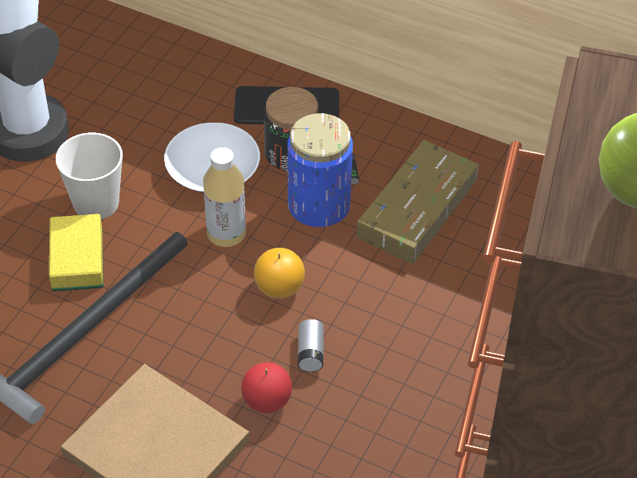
For this image, determine the depth of the cup near (91,165).
(1) 2.1 metres
(2) 3.1 metres
(3) 1.5 metres
1
Depth to the bowl near (198,147), please.
(1) 9.6 metres
(2) 2.2 metres
(3) 4.6 metres
2
What's the camera's distance to the hammer near (81,329)?
(1) 7.7 metres
(2) 3.9 metres
(3) 1.0 metres
(4) 2.0 metres
4
